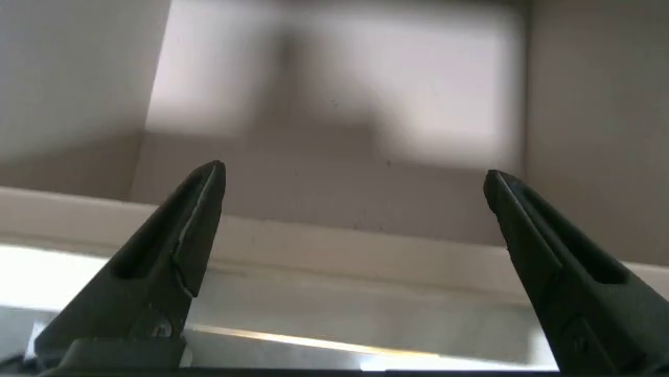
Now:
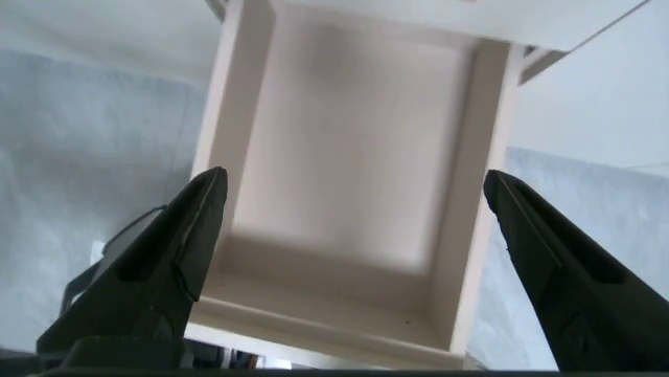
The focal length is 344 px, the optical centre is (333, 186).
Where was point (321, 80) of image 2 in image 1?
[251, 138]
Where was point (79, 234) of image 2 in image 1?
out of view
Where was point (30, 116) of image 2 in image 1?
out of view
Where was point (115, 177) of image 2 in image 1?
out of view
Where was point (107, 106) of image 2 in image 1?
out of view
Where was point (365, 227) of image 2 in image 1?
out of view
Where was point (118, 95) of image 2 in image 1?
out of view
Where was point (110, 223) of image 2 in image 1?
out of view
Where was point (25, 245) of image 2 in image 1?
out of view
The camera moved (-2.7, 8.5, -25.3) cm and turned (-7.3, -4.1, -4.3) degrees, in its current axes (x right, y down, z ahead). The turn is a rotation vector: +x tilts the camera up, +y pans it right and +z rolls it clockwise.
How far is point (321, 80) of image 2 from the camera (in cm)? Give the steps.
In image 1: (251, 138)
Lens distortion: small
Corrected for the turn = (251, 138) rotated by (7.3, 4.1, 4.3) degrees = (280, 88)
Disparity in x = 280 − 321 = -41 px
Pixels from centre = 280 − 333 = -53 px
Depth = (focal length × move right − pixels from centre × move ahead) / disparity = (344 × (-2.7) − (-53) × (-25.3)) / (-41) = (-928.8 − 1340.9) / (-41) = -2269.7 / (-41) = 55.4 cm
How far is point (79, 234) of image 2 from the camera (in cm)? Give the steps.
In image 1: out of view, so can't triangulate
Depth by eye ≈ 92.6 cm
